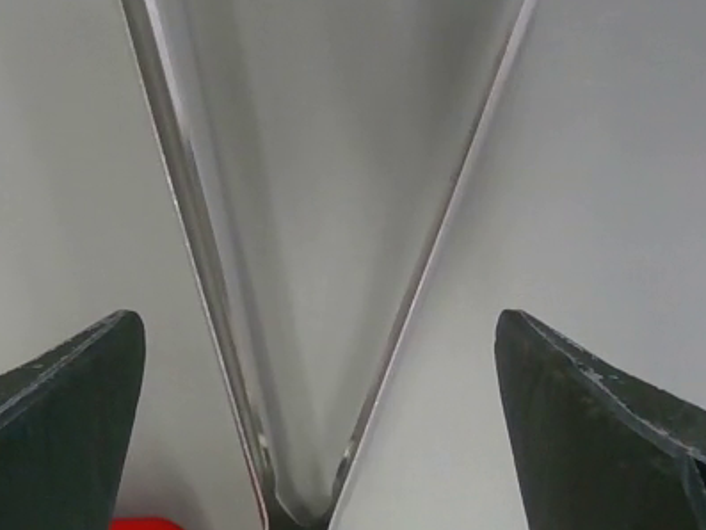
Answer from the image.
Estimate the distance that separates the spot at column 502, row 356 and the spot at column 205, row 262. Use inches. about 4.1 in
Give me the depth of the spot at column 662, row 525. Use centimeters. about 7.9 cm
